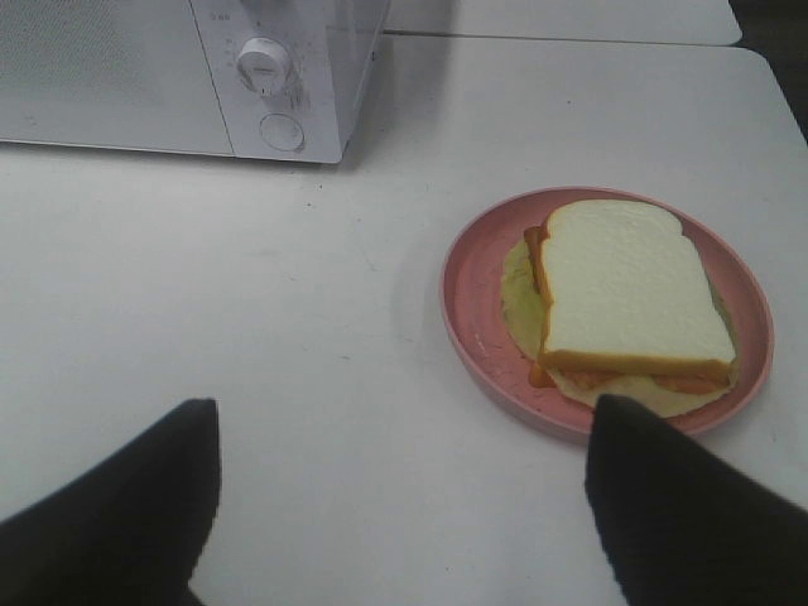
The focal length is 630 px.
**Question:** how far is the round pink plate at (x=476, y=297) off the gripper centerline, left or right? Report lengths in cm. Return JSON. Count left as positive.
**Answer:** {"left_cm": -5.8}

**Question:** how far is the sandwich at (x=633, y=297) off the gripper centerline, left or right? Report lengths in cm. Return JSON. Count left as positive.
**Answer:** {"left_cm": -14.4}

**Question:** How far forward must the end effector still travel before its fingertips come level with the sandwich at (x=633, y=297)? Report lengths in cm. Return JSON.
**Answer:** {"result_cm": 25.1}

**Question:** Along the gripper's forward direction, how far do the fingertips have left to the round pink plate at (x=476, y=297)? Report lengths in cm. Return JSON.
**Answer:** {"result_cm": 30.8}

